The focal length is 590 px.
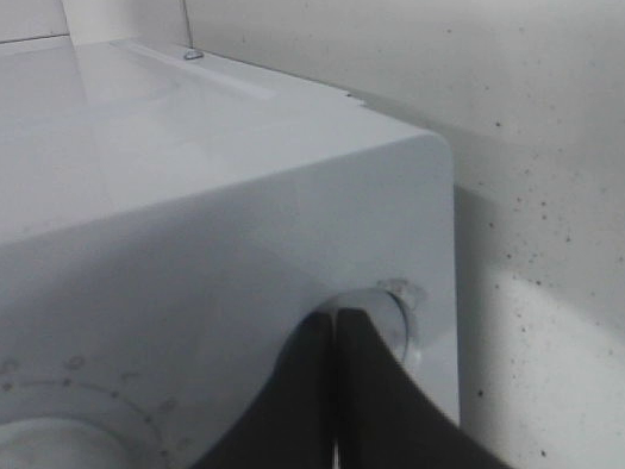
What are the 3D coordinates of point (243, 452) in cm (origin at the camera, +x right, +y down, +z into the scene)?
(-0.8, 2.5, 7.0)

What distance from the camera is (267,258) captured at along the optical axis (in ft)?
0.348

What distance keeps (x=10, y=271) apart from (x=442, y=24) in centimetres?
10.8

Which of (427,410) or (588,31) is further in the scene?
(588,31)

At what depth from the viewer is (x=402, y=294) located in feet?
0.397

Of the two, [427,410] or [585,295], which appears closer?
[427,410]

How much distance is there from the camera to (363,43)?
17.5 cm

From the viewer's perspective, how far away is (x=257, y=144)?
0.124m

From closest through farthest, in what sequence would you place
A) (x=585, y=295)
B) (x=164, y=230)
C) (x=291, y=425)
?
(x=291, y=425)
(x=164, y=230)
(x=585, y=295)

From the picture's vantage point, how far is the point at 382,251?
11.7 cm

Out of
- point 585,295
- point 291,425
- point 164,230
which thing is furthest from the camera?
point 585,295

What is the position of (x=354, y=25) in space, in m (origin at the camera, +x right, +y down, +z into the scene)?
(0.013, -0.064, 0.178)

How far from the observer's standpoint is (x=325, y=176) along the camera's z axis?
109 millimetres

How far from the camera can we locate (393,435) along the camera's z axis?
0.075 metres

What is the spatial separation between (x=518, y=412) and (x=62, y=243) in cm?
10.9

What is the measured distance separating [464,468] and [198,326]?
0.165ft

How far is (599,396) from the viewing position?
120 millimetres

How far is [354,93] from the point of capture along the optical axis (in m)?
0.186

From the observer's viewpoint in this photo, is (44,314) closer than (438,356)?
Yes

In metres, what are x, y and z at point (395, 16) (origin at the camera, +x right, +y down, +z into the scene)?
(0.022, -0.059, 0.158)

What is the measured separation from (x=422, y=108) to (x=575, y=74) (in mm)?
49

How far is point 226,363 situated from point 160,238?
0.026 meters

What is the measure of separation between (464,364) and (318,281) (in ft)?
0.214
